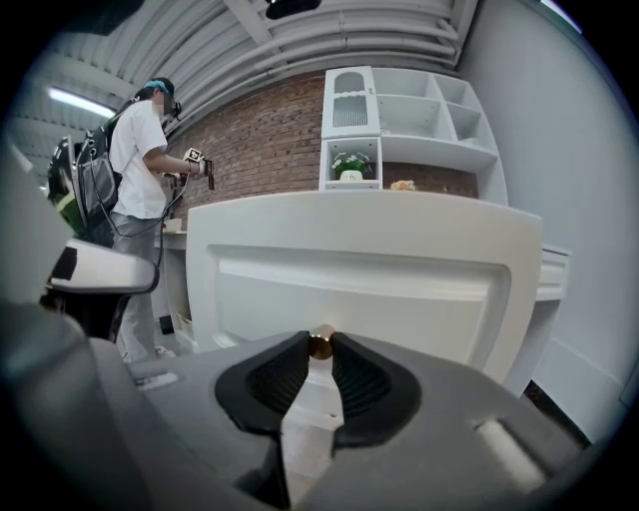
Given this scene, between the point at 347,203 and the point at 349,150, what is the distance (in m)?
0.823

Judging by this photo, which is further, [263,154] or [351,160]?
[263,154]

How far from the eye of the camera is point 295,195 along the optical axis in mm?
114

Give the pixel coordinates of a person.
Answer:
[141,190]

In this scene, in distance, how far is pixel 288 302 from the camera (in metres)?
0.121

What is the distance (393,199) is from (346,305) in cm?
8.5

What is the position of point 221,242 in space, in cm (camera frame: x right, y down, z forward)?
(-9.9, -1.4, 13.4)

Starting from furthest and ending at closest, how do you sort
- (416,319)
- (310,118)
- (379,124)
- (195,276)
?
(310,118) > (379,124) > (195,276) > (416,319)

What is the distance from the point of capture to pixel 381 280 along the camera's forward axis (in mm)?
105

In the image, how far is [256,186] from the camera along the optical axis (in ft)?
3.758

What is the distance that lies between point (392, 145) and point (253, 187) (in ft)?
3.535

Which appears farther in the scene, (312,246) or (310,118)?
(310,118)

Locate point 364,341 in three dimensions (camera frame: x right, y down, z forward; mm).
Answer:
(29, 57, 90)

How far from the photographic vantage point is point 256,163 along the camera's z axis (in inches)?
44.87

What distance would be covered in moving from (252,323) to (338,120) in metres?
0.951

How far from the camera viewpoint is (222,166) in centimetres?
124.7

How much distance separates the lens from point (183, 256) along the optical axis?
64.5 cm

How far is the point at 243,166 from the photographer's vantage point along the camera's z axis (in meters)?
1.177

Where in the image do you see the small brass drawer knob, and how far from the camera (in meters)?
(319, 345), 0.098 meters
